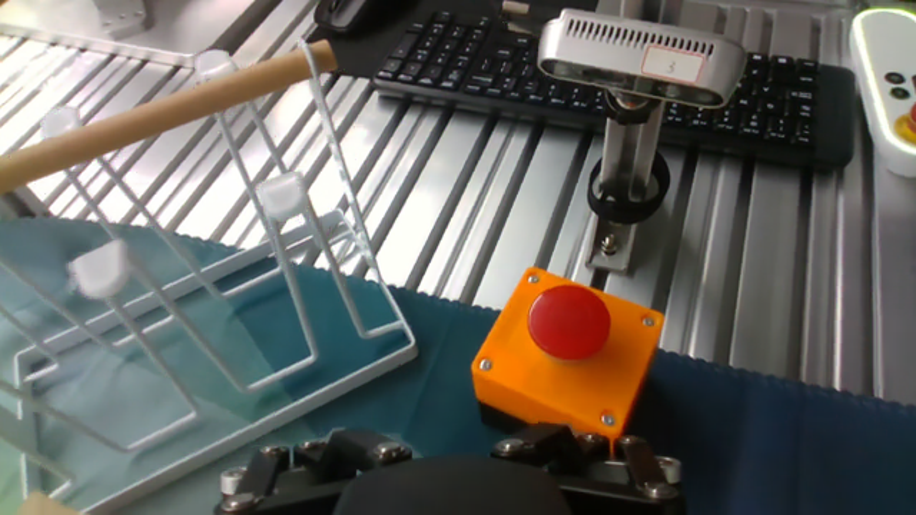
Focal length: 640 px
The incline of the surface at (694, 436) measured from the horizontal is 1°.
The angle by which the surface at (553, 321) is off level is 2°.
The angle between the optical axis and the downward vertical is 38°.
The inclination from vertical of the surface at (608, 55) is 52°.
